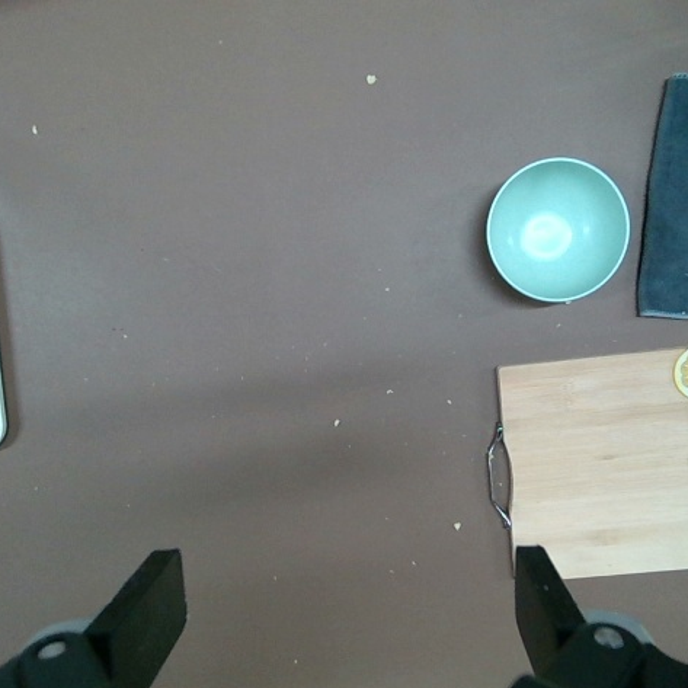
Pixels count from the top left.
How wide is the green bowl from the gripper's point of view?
about 0.131 m
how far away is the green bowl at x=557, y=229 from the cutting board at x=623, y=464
about 0.254 m
